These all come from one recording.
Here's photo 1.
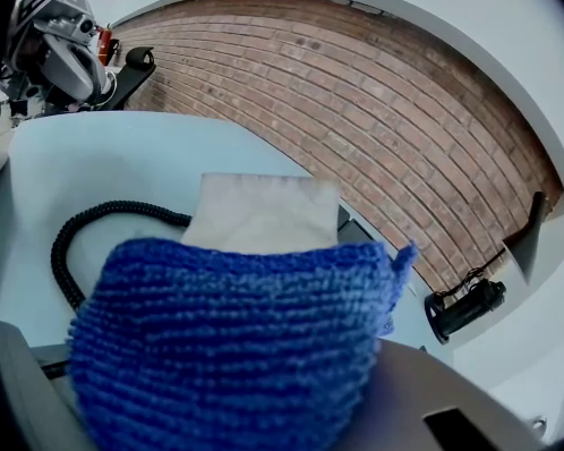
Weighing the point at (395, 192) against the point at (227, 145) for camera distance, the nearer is the point at (227, 145).
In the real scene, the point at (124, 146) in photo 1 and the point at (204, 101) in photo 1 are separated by 80.2 cm, point to point.
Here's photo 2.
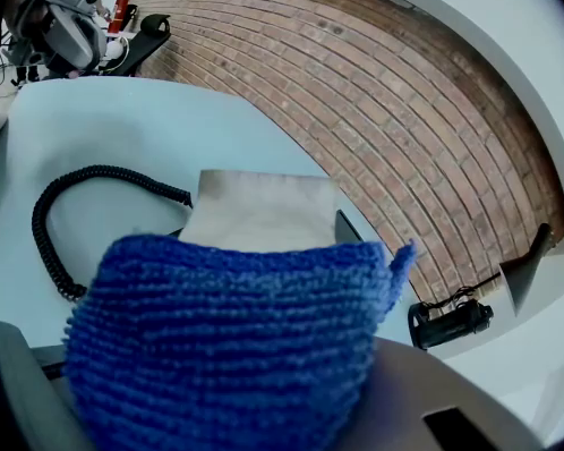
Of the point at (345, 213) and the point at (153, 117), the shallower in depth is the point at (153, 117).
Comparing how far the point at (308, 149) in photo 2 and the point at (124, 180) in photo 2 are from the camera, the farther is the point at (308, 149) in photo 2.
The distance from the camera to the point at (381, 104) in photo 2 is 45.9 cm.
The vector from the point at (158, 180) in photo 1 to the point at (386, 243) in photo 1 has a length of 67.3 cm.
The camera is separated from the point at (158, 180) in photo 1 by 21.0 cm.
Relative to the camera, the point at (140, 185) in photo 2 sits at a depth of 15.0 cm.
